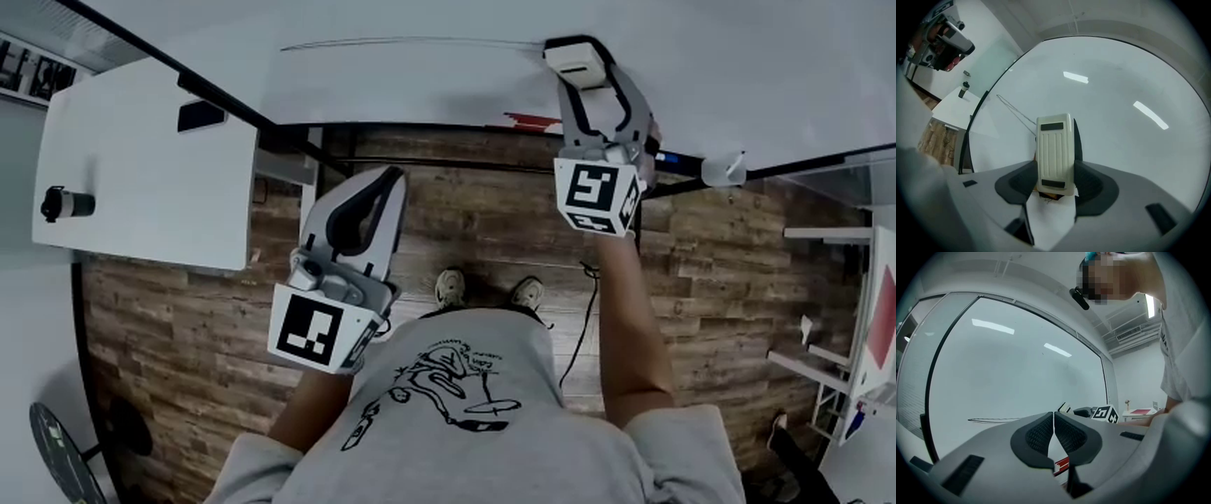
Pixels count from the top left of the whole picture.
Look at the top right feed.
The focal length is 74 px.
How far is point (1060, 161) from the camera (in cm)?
8.7
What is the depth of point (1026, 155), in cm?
13.4
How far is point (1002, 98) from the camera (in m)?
0.241
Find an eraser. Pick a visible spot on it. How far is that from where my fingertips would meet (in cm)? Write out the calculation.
Where the fingertips would meet: pixel (1049, 160), depth ≈ 10.7 cm
Eraser: pixel (1055, 150), depth ≈ 9.2 cm
Forward = object depth - fingertip depth = 9.2 - 10.7 = -1.5 cm
Right of the fingertips ≈ 0.7 cm
Down from the fingertips ≈ -2.1 cm
Distance = √(forward² + right² + down²) = √((-1.5)² + 0.7² + (-2.1)²) = 2.7 cm
